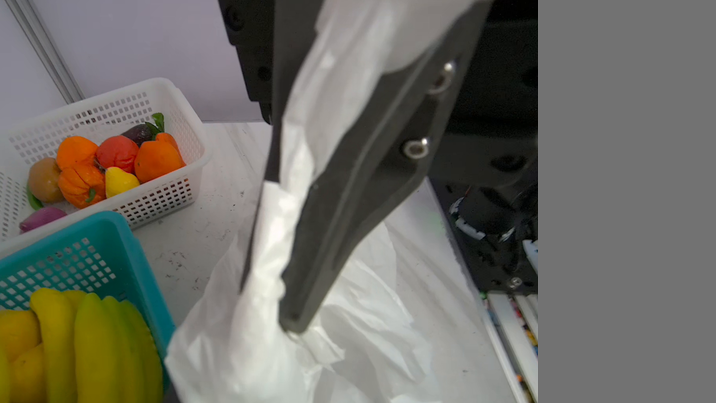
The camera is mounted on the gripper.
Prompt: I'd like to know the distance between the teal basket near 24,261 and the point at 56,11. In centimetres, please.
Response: 47.5 centimeters

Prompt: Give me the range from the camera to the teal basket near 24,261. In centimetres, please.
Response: 26.3 centimeters

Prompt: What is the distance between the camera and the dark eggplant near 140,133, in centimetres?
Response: 48.4 centimeters

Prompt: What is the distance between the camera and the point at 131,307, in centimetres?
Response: 29.4 centimeters

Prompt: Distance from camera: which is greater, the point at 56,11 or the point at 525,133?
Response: the point at 56,11

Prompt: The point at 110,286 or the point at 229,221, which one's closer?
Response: the point at 110,286

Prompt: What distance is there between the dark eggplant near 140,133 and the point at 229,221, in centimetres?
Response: 24.3 centimeters

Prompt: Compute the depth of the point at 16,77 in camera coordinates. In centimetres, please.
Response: 45.5 centimeters

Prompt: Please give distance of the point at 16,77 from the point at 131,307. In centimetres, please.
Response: 49.7 centimeters

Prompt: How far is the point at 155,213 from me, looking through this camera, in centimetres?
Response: 40.2 centimeters

